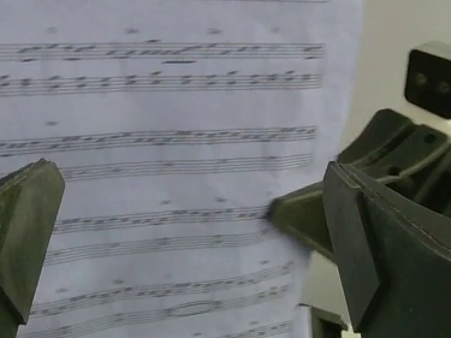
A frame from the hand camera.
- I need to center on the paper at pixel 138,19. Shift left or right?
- Left
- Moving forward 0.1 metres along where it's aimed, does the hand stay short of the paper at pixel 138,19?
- No
